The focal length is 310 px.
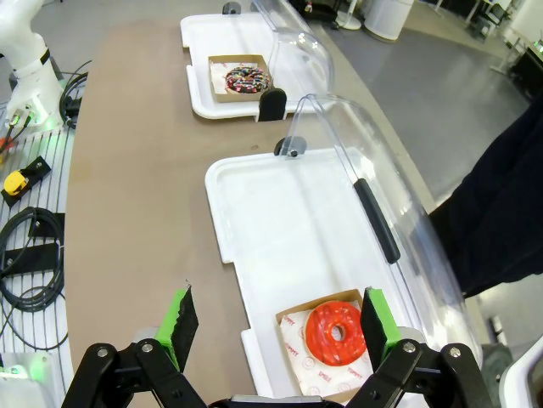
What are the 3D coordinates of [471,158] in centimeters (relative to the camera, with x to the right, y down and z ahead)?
(159.4, -42.3, 207.0)

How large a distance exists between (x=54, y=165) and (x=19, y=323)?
1.314ft

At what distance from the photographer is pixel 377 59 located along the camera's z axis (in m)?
2.533

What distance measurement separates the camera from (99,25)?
1.545 m

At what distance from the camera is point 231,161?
0.509 m

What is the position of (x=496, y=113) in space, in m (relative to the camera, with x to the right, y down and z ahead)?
(2.455, -1.068, 2.589)

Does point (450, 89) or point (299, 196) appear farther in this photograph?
point (450, 89)

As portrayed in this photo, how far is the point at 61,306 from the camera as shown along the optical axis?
1.603 ft

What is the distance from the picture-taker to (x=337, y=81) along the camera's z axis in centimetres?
218.6

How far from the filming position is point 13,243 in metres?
0.516

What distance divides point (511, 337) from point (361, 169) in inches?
75.92

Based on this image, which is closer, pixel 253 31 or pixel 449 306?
pixel 449 306

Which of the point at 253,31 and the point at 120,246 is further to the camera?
the point at 253,31

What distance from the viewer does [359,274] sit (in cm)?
47.2

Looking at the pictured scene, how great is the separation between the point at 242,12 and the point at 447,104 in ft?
7.784

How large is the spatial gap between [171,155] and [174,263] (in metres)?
0.203

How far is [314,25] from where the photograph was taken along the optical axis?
2.649m
